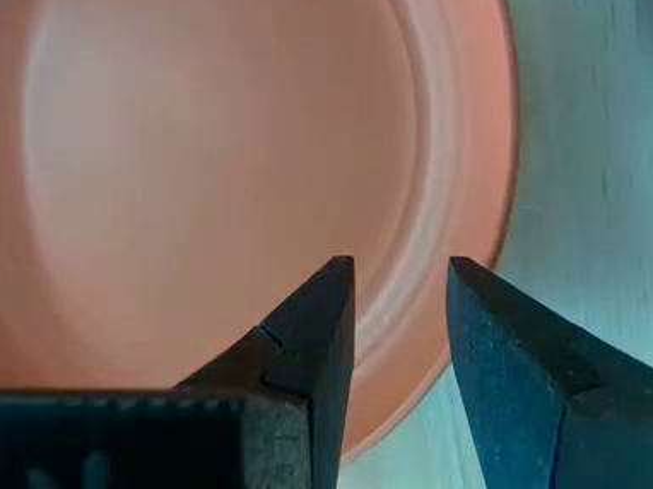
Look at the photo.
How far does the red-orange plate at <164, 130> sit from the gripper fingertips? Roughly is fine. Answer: Something like 10 cm.
